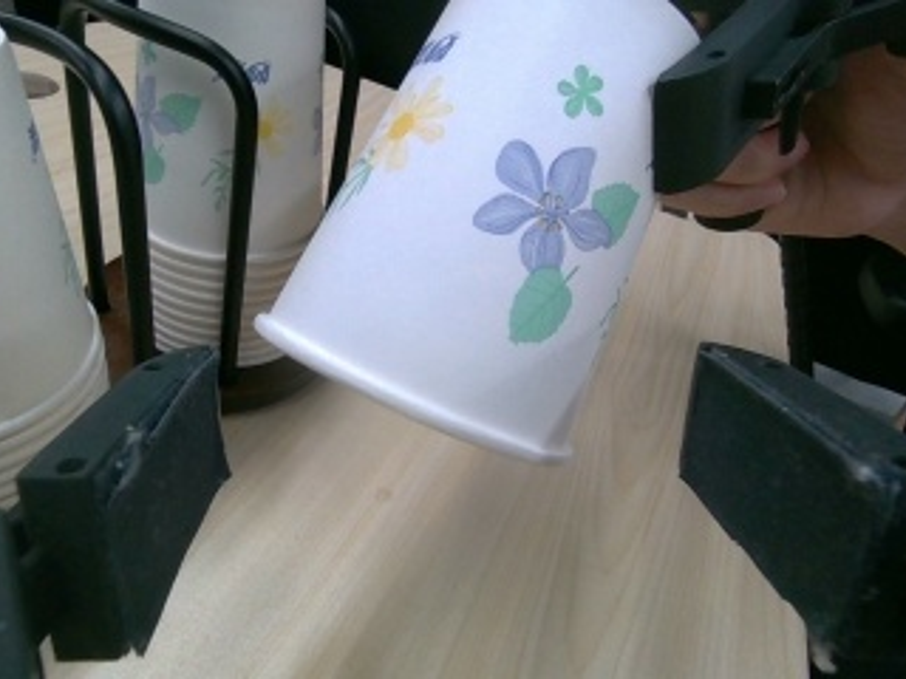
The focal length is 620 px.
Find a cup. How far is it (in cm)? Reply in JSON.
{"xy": [474, 241], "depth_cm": 9.9}
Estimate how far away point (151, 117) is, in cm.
18.5
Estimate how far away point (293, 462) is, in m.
0.225
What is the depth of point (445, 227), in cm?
10.0
